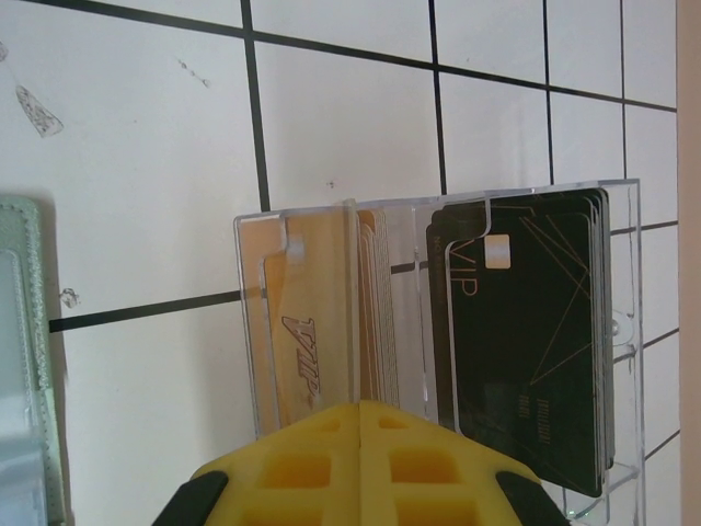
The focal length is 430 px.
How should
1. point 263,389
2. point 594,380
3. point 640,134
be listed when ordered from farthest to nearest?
point 640,134, point 263,389, point 594,380

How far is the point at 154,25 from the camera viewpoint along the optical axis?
0.483 ft

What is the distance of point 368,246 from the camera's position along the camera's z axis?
0.433ft

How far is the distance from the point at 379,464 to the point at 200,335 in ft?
0.364

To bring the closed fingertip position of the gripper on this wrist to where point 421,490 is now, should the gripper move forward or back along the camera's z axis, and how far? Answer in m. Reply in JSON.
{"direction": "back", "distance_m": 0.035}

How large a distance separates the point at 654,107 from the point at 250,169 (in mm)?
363

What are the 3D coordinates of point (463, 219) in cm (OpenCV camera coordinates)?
(3.8, -1.6, 14.5)

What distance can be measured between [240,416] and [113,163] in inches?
4.05

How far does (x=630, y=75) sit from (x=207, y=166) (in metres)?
0.342

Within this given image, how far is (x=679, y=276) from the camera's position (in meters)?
0.400

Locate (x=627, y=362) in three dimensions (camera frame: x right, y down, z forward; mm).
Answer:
(224, 76, 346)

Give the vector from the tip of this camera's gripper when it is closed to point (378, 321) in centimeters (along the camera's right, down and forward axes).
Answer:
(0.7, -1.8, 4.1)

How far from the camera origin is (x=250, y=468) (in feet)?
0.214

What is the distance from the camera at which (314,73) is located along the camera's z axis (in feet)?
0.597

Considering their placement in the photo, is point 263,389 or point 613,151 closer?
point 263,389

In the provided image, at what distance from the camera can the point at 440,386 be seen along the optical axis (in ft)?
0.514

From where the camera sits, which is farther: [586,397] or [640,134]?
[640,134]

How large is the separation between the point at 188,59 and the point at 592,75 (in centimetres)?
28.0

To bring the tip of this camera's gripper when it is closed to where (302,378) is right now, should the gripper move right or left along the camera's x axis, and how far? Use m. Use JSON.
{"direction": "left", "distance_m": 0.019}

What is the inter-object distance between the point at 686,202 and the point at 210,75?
1.419ft

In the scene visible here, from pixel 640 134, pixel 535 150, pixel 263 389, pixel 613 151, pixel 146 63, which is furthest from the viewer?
pixel 640 134

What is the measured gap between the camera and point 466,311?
148 mm

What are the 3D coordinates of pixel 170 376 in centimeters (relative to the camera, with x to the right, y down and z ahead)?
(-6.4, 3.9, 15.4)

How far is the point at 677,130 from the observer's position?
0.386m

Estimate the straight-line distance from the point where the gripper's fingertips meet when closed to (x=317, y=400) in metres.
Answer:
0.059

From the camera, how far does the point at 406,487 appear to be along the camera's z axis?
0.059 metres
